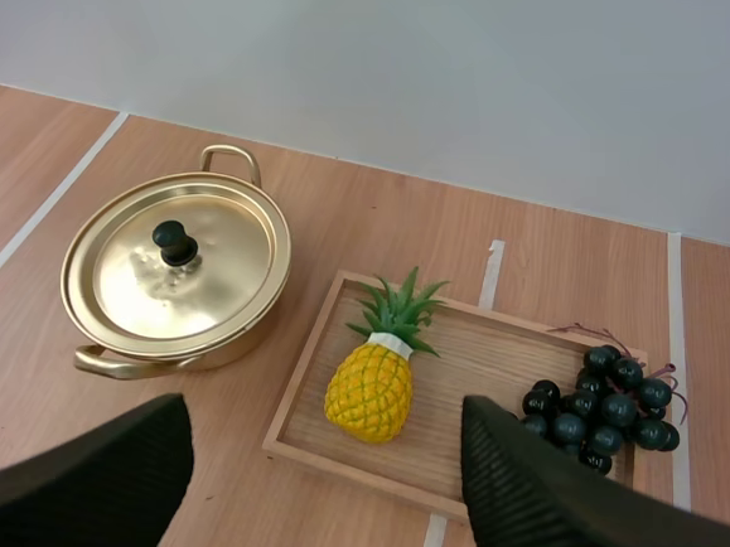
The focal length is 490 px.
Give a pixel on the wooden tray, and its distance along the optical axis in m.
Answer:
[486, 353], 0.392 m

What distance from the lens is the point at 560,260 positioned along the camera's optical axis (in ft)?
1.467

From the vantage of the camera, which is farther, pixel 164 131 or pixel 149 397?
pixel 164 131

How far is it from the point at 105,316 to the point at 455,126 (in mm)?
330

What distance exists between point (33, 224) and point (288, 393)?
0.328m

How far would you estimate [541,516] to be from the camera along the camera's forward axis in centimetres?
6.9

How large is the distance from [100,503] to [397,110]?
0.425 meters

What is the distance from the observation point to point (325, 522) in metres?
0.335

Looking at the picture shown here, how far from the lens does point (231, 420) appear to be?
1.240ft

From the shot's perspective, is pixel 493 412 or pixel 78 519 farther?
pixel 493 412

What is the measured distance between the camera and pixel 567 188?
46.1 cm

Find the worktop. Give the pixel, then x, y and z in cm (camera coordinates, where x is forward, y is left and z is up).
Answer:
[233,473], at (35.6, 9.5, -14.6)

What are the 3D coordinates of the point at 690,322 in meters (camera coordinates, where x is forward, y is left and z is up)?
(0.408, -0.281, -0.042)

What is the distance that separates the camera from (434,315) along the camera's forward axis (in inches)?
16.22

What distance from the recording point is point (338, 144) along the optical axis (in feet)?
1.680

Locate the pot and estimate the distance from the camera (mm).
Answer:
(208, 353), 340 mm

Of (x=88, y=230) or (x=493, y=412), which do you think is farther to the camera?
(x=88, y=230)

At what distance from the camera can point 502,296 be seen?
428mm

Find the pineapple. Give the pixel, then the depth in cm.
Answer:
(372, 388), 32.1 cm

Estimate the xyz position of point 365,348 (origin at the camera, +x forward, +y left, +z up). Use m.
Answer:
(0.343, 0.000, -0.053)

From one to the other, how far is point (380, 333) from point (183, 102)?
35.9 centimetres
